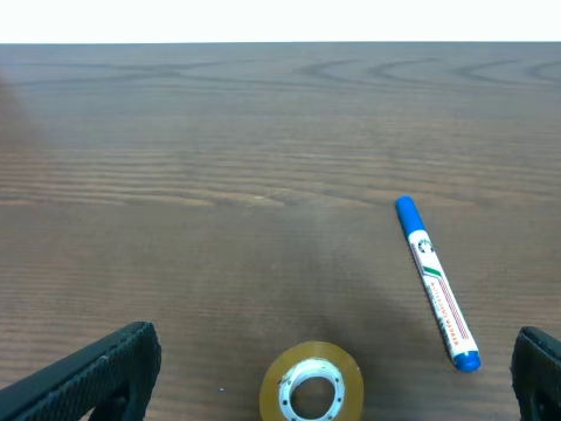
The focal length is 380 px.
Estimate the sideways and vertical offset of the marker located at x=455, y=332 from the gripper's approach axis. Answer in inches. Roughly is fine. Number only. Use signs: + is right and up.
[+3, -4]

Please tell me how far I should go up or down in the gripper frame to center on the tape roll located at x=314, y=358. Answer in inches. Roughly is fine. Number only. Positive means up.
-4

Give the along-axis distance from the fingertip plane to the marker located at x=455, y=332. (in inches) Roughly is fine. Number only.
4

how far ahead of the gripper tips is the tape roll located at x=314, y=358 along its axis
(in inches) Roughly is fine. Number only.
3

